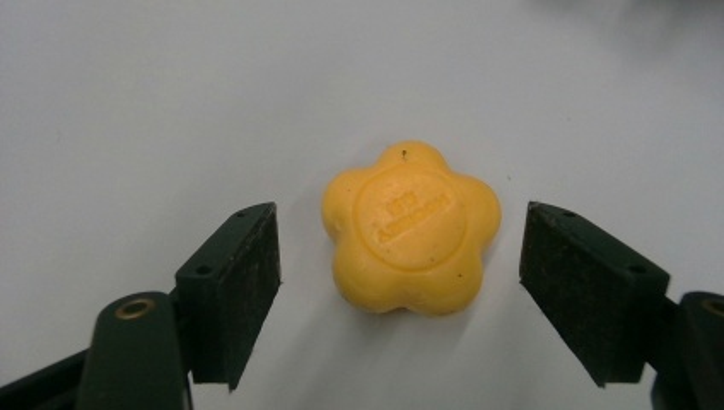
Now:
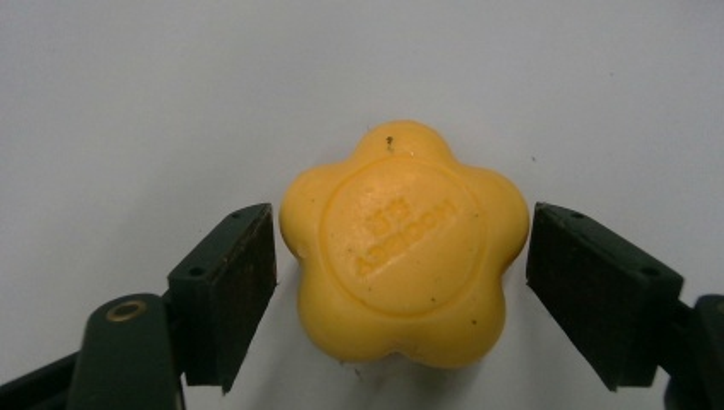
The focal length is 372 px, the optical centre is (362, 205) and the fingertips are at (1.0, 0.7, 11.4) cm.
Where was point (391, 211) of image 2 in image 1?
[404, 200]
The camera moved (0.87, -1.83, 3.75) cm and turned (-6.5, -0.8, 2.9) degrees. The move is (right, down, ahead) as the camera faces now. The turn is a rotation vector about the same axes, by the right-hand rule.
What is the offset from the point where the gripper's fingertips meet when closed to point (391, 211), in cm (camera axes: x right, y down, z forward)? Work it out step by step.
In image 1: (404, 200)
Lens distortion: small
Corrected for the turn = (404, 200) rotated by (6.5, 0.8, -2.9) degrees = (408, 155)
Disparity in y = 155 - 211 = -56 px
Pixels from centre = 155 - 205 = -50 px
Depth = (focal length · move down - pixels from centre · move ahead) / disparity = (372 · (-1.83) - (-50) · 3.75) / (-56) = (-680.76 - (-187.5)) / (-56) = -493.26 / (-56) = 8.8 cm
Right of the camera = (x - centre x) · depth / focal length = (391 - 362) · 8.8 / 372 = 0.7 cm
Down from the camera = (y - centre y) · depth / focal length = (211 - 205) · 8.8 / 372 = 0.1 cm
Offset = (right, down, depth) - fingertips = (0.7, 0.1, 8.8) - (1.0, 0.7, 11.4) = (-0.3, -0.6, -2.6) cm
Would closing now pinch that exact spot? maybe
